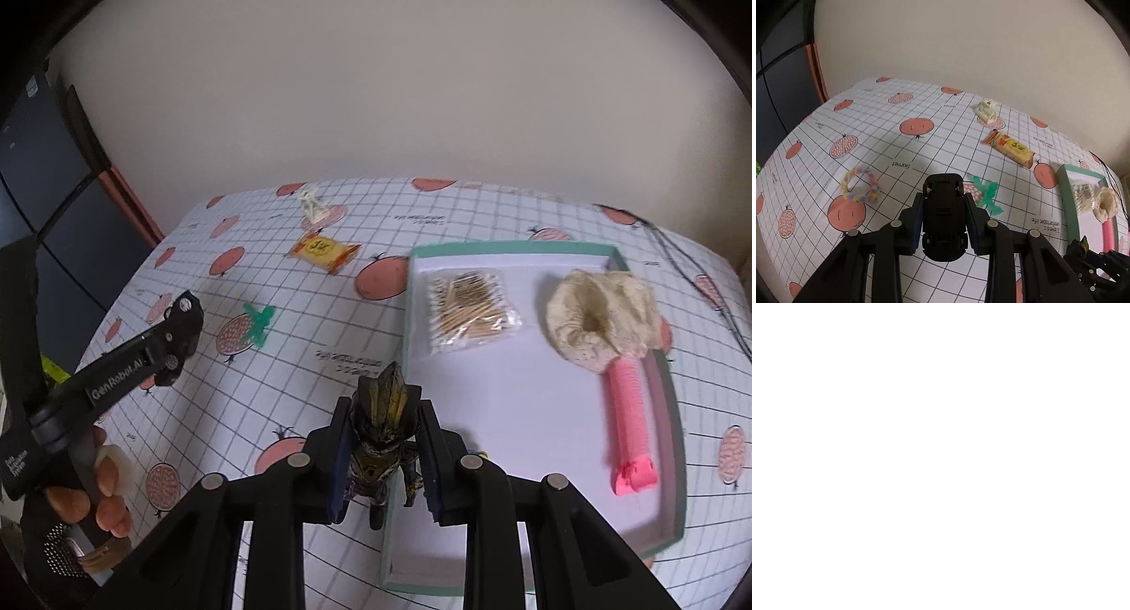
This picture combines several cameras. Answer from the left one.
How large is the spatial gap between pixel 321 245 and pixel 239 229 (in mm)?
264

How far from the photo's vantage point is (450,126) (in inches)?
14.49

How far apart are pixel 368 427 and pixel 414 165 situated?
487 millimetres

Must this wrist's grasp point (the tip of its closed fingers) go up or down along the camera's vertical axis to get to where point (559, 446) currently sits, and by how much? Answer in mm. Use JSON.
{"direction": "down", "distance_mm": 50}

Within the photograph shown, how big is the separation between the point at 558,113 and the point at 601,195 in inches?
6.03

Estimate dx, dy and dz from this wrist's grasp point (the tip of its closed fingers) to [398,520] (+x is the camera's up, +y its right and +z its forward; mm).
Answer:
(-100, 11, 46)

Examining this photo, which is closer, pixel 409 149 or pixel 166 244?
pixel 409 149

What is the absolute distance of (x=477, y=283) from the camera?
22.9 cm

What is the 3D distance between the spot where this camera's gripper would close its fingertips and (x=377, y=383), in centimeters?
2.5

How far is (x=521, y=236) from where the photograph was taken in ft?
0.99

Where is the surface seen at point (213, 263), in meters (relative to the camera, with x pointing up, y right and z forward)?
(0.120, -0.296, 0.437)

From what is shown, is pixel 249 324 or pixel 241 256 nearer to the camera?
pixel 249 324

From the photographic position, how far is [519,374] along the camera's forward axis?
21.4cm

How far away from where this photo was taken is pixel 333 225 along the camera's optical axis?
1.297 feet

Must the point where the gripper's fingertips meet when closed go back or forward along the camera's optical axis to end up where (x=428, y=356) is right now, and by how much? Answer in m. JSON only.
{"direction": "forward", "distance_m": 0.114}

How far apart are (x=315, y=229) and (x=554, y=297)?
33.2cm

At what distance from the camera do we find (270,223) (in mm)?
455

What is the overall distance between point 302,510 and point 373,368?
19.0cm

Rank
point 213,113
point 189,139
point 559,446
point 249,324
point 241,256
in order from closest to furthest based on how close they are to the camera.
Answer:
point 559,446 → point 249,324 → point 241,256 → point 213,113 → point 189,139

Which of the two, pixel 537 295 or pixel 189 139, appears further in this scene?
pixel 189 139

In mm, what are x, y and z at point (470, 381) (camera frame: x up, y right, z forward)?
(-40, 72, 222)

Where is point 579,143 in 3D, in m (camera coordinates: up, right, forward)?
(0.281, 0.298, 0.286)

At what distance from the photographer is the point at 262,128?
1.608 ft

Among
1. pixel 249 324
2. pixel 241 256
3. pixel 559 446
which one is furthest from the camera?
pixel 241 256

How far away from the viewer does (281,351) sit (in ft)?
0.95

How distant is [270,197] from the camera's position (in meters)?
0.52

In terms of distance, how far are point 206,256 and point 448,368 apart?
1.581 feet
